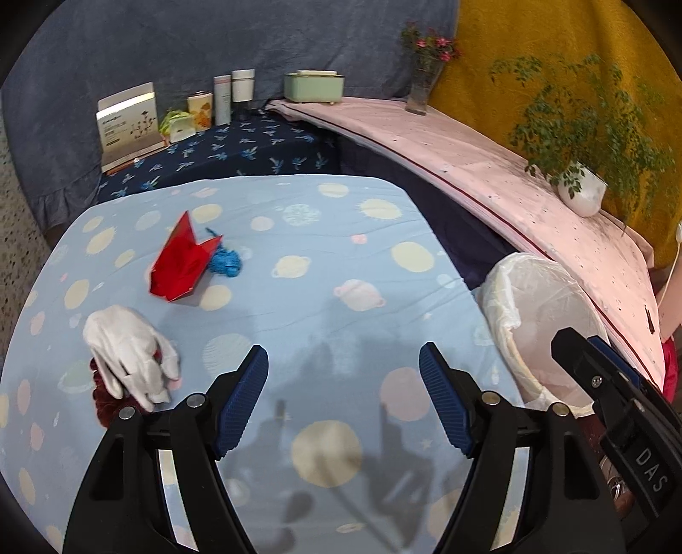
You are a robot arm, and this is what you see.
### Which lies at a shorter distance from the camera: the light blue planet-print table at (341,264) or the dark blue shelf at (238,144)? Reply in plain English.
The light blue planet-print table is the nearer one.

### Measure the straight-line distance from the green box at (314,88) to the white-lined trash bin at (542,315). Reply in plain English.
They're about 90.8 cm apart.

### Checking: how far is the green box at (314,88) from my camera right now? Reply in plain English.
Its depth is about 71.6 cm.

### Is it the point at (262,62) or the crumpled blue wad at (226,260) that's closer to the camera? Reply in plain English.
That's the crumpled blue wad at (226,260).

